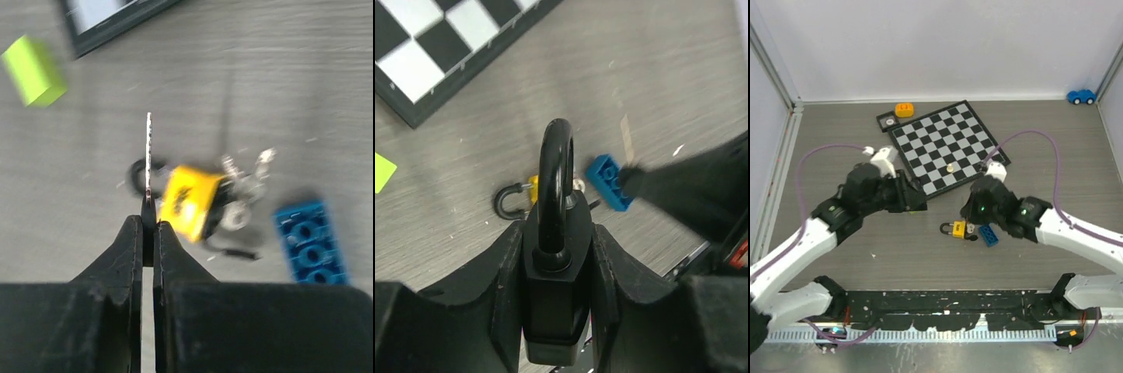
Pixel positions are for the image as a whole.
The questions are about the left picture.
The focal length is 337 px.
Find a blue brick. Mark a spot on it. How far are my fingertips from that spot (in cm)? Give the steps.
Where the fingertips would meet: at (150, 225), depth ≈ 14.9 cm
Blue brick: at (307, 242), depth ≈ 21.3 cm
Forward = object depth − fingertip depth = 21.3 − 14.9 = 6.4 cm
Right of the fingertips ≈ 9.9 cm
Down from the fingertips ≈ 1.8 cm
Distance = √(forward² + right² + down²) = √(6.4² + 9.9² + 1.8²) = 11.9 cm
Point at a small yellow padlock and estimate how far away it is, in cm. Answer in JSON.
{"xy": [189, 200], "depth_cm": 23.0}
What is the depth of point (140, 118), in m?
0.266
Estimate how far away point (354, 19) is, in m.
0.200
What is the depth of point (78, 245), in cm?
31.1
